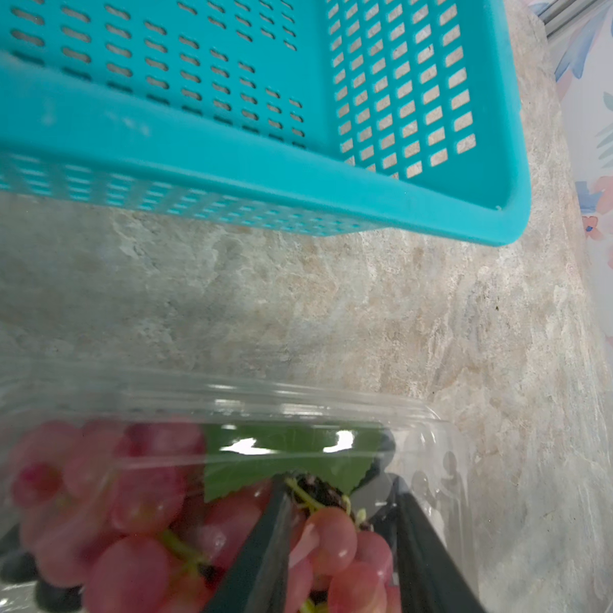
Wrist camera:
### Q: in the gripper's frame, how should the end effector translate to align with the teal basket at [322, 118]? Tell me briefly.
That's 1.4 centimeters left and 9.3 centimeters up.

### In the approach direction, what's the distance between the fingertips and the teal basket at [322, 118]? Tell me briefly.
18.2 centimeters from the fingertips.

